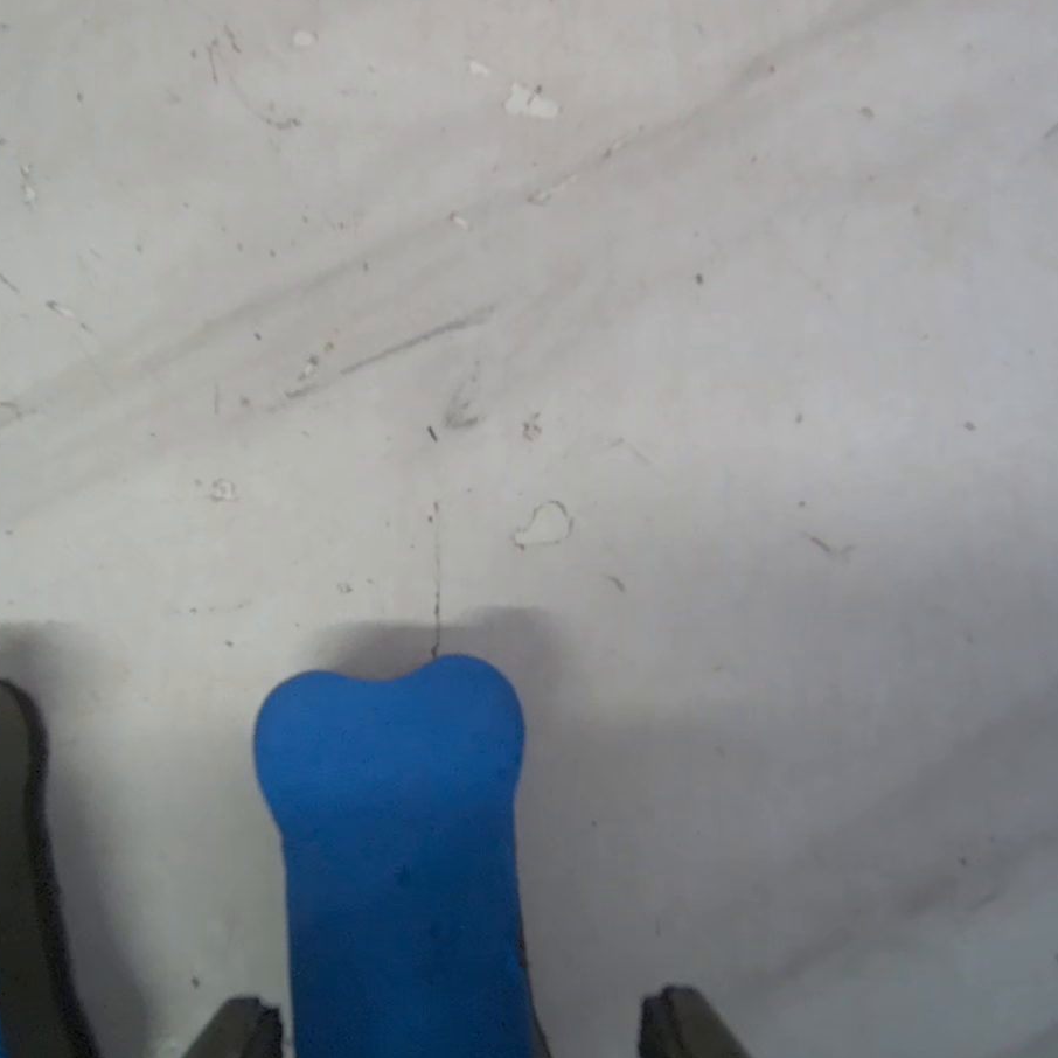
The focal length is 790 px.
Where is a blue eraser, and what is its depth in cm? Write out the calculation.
Pixel: (402, 934)
Edges: (289, 967), (524, 945)
Apparent size = sqrt((524 - 289)^2 + (967 - 945)^2) = 236 px
Actual size: about 3.1 cm
Depth = focal length * actual size / apparent size = 790 * 3.1 / 236 = 10.4 cm
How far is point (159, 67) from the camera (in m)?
0.14
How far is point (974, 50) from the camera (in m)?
0.15
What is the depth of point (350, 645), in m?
0.13
